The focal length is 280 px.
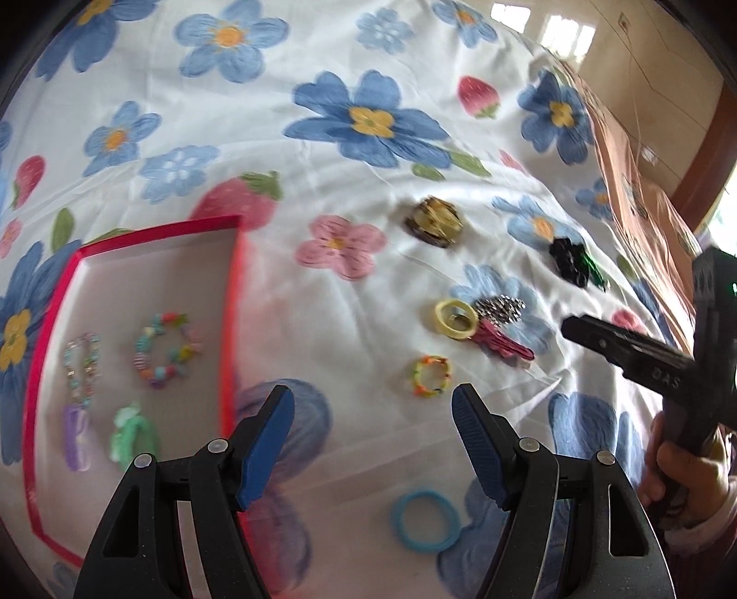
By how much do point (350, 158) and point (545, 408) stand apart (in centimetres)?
35.8

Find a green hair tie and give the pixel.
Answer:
[134, 436]

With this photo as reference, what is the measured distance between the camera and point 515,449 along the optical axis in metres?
0.071

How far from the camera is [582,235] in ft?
1.326

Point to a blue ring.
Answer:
(426, 521)

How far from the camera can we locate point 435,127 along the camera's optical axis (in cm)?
42.8

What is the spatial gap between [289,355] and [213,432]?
0.075m

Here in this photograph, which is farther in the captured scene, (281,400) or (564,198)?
(564,198)

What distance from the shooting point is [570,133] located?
0.458 metres

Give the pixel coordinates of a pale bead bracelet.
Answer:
(81, 364)

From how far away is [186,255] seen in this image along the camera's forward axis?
0.218 meters

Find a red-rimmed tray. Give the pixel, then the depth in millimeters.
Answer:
(228, 323), 183 millimeters

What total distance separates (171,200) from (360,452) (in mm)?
336

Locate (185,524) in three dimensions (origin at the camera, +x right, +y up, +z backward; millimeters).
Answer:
(-116, -129, -115)

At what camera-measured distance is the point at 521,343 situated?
0.775 ft

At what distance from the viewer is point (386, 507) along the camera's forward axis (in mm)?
152

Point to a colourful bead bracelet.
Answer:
(166, 350)

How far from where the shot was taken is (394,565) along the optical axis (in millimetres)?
123

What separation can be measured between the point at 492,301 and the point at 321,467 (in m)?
0.201

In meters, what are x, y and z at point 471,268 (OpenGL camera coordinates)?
(0.098, 0.047, -0.272)

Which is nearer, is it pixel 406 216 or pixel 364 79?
pixel 406 216

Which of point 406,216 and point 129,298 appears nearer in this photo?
point 129,298
